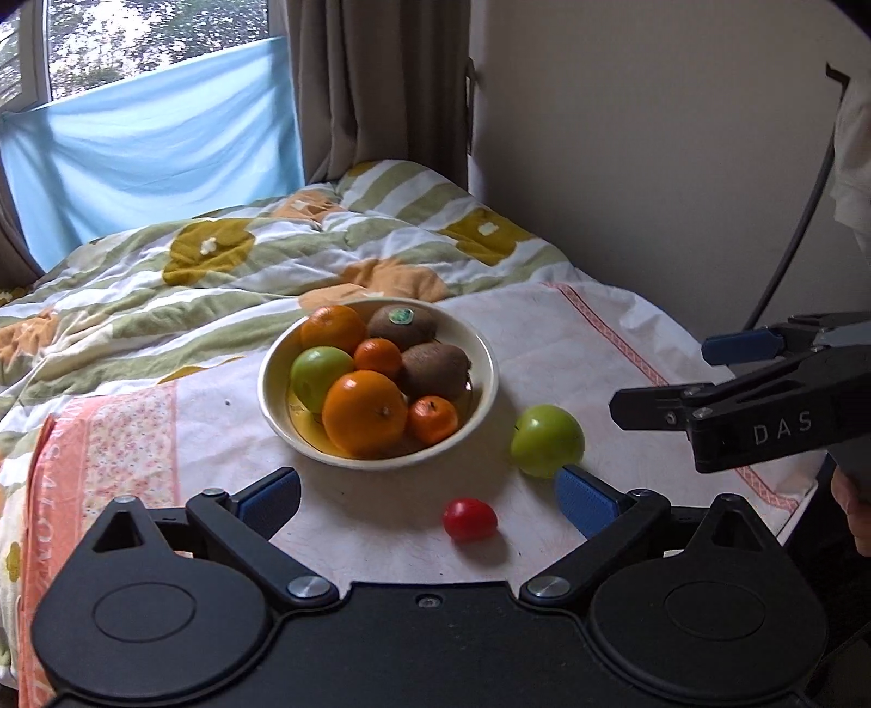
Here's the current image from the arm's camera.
> Using depth, how far is the tomato at [467, 519] from the bowl at [273, 382]? Use millimeters. Answer in JSON.
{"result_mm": 198}
> How wide does the tomato at [467, 519] measure? Use millimeters. Answer in JSON.
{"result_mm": 36}
> Which object lies further away from the lens, the bowl at [273, 382] or the tomato at [467, 519]? Answer in JSON.
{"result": "bowl"}
